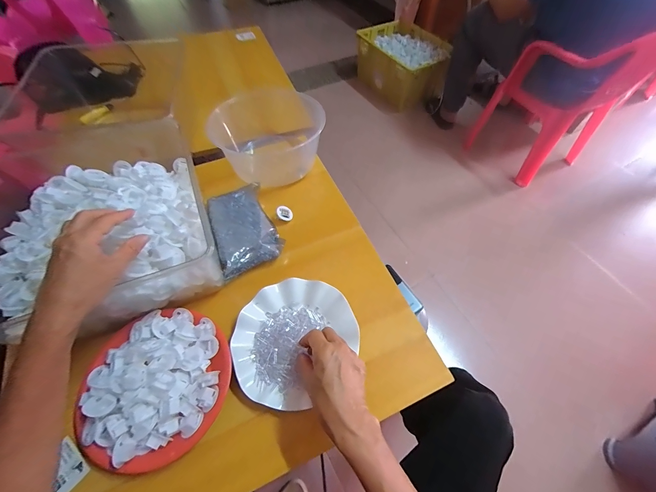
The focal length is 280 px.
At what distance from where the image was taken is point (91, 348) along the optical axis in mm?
431

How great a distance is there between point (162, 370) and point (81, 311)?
12.3 centimetres

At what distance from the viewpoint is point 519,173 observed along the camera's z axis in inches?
50.70

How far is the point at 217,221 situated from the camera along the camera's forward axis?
1.711 ft

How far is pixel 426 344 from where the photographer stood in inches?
16.93

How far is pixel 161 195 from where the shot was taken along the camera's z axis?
0.443 m

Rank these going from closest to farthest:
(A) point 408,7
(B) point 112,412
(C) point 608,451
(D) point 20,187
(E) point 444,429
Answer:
(B) point 112,412 → (E) point 444,429 → (D) point 20,187 → (C) point 608,451 → (A) point 408,7

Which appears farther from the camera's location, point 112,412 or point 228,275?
point 228,275

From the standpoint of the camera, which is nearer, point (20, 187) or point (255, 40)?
point (20, 187)

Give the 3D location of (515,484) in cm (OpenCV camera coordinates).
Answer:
(56.4, 71.6, 84.4)

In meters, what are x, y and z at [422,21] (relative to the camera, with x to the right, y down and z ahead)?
(0.606, -1.442, 1.805)

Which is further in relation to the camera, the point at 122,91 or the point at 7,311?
the point at 122,91

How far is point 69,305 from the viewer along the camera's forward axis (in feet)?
0.933

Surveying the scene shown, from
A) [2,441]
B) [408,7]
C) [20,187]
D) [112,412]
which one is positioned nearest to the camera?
[2,441]

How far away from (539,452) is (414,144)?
4.149 feet

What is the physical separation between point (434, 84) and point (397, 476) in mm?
1786

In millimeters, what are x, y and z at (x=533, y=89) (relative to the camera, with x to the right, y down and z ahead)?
(792, -602, 1082)

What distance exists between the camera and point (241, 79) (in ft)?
2.899

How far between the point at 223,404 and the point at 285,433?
0.092 meters

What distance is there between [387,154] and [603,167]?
102.8 centimetres

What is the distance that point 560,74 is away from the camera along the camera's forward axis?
1.000 m

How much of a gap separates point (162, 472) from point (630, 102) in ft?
8.663

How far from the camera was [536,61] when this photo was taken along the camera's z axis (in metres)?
1.019
